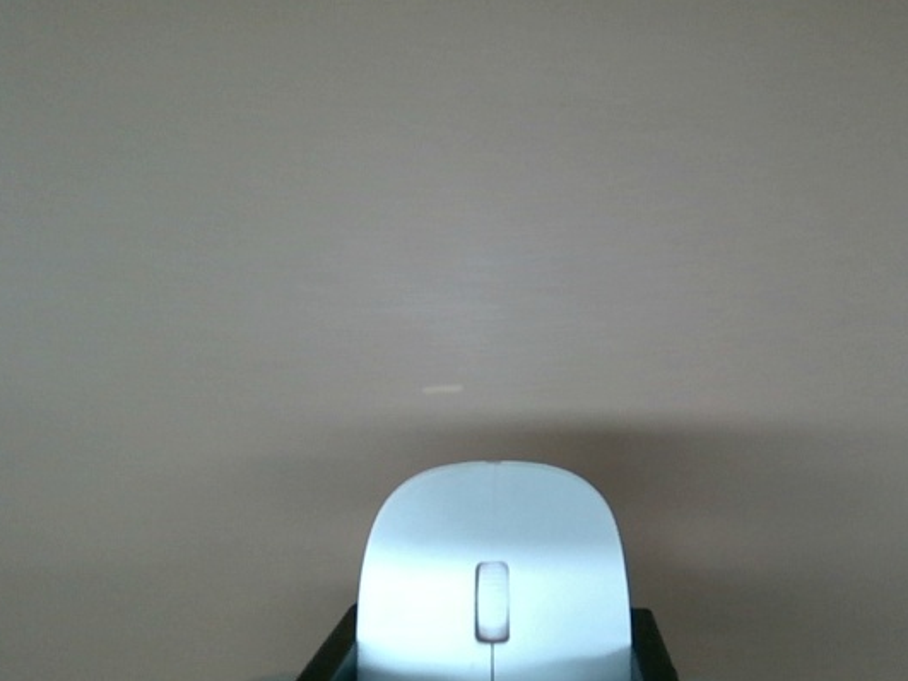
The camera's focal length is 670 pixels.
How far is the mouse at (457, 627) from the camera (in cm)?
14.3
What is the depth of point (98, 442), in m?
0.232
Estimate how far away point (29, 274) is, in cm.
23.0
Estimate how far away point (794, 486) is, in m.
0.233
